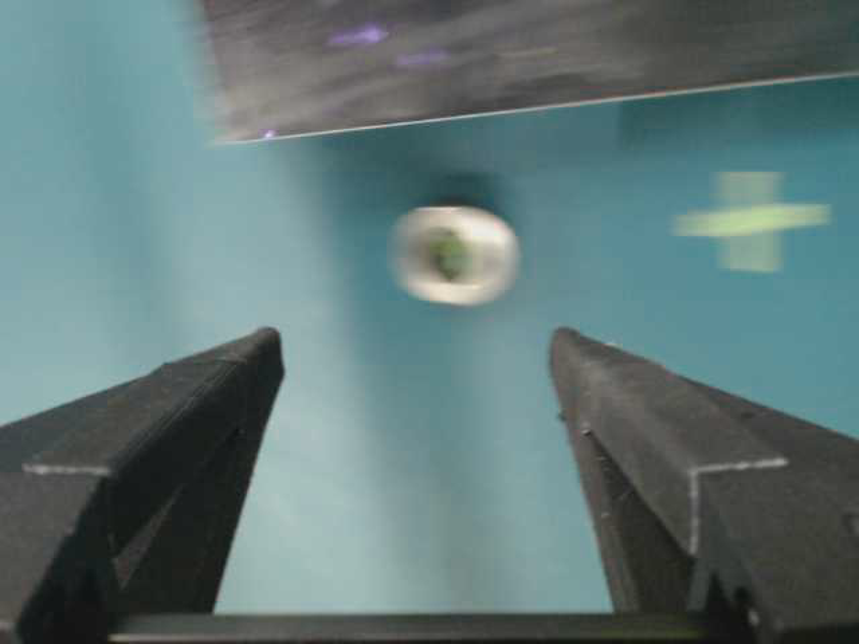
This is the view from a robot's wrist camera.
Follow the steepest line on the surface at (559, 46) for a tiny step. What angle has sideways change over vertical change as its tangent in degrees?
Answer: 87
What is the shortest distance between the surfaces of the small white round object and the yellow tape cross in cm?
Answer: 4
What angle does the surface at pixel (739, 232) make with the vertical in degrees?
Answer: 90
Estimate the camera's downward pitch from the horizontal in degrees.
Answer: 68
